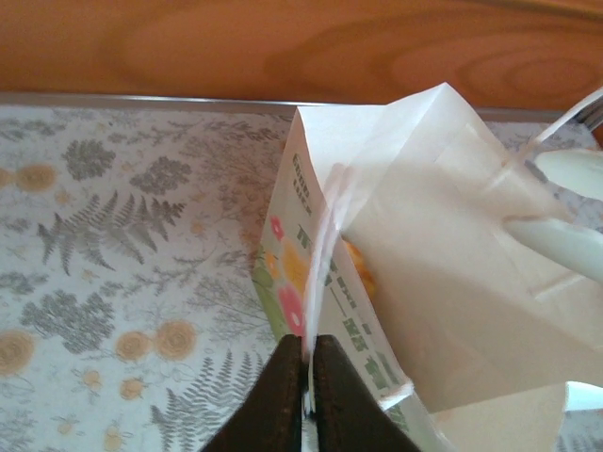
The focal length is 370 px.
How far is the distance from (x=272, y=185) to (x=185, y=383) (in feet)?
0.860

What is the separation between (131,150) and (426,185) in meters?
0.380

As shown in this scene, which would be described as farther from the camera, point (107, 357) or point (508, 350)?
point (107, 357)

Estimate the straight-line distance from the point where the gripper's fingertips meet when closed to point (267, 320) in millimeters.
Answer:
320

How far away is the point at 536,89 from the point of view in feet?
2.328

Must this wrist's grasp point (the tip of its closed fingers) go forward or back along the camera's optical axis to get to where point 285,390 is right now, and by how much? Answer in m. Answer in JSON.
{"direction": "back", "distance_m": 0.031}

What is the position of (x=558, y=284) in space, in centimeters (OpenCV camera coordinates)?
(13.8, 3.2, 19.6)

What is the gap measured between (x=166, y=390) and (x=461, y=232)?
30.1 centimetres

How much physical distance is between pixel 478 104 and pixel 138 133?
2.020ft

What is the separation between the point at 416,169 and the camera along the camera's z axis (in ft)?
0.819

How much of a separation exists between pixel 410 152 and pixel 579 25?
58.1 centimetres

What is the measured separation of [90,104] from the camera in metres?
0.491

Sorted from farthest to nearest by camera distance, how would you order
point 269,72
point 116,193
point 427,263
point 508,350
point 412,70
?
point 412,70, point 269,72, point 116,193, point 427,263, point 508,350

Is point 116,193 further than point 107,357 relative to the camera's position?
Yes

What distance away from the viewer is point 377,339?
0.161 meters

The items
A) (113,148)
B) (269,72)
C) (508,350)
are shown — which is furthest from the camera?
(269,72)

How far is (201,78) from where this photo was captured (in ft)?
1.752

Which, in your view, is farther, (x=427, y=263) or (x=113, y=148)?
(x=113, y=148)

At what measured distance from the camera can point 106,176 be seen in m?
0.442

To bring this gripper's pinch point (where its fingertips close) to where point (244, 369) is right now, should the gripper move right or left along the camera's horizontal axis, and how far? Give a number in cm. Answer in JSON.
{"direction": "left", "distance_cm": 6.1}

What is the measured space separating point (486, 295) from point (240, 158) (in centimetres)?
36.9

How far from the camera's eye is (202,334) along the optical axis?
382 mm

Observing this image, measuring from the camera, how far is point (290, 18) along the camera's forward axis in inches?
19.04

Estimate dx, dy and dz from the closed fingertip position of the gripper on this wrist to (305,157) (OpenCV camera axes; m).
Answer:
(0.000, -0.070, 0.105)

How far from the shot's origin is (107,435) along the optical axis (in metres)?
0.322

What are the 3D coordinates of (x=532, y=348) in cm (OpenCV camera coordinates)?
(12.1, 6.5, 19.1)

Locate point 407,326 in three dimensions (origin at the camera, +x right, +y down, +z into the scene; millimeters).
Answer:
(76, 73, 265)
